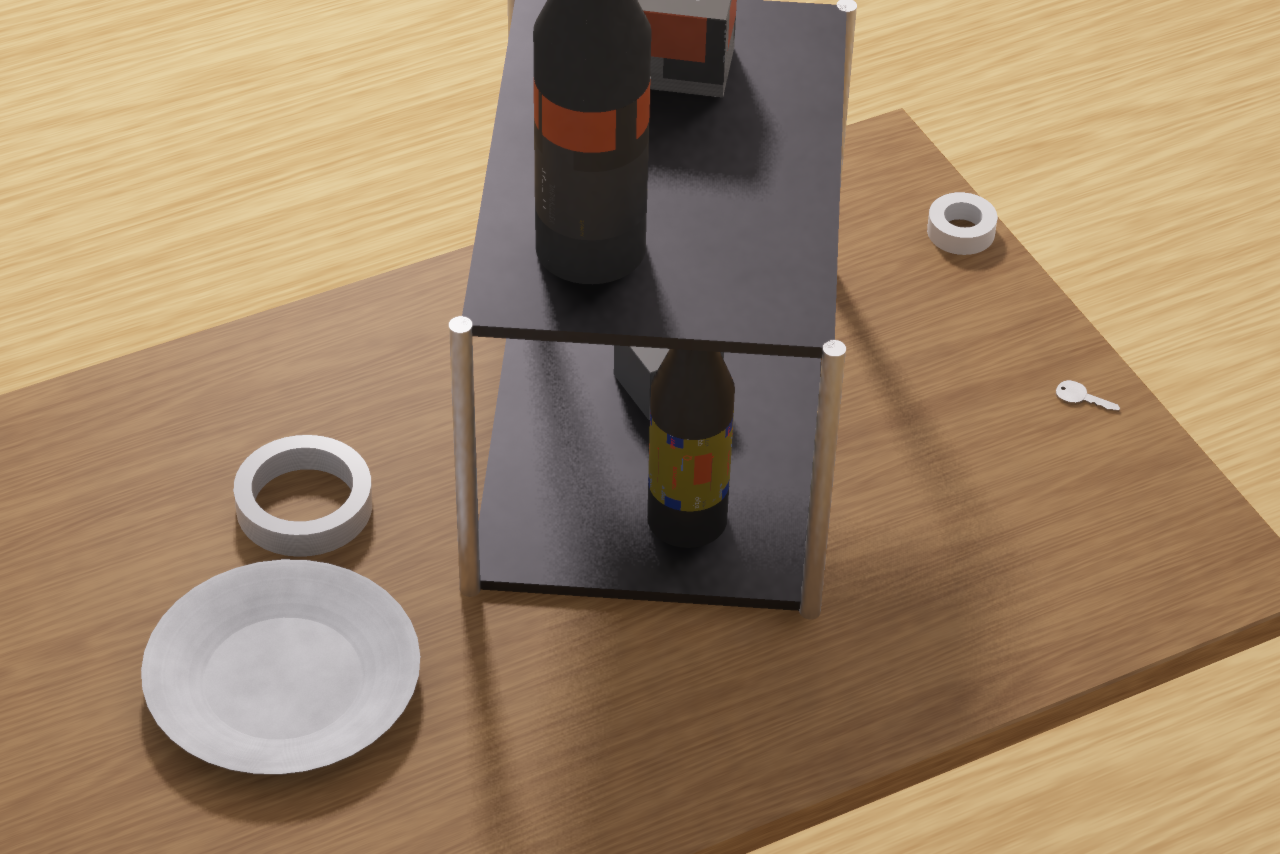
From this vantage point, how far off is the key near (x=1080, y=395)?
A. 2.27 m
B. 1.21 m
A
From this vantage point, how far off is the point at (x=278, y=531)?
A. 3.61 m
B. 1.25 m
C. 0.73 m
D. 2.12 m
D
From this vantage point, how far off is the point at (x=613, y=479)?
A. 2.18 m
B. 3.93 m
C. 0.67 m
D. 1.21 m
A
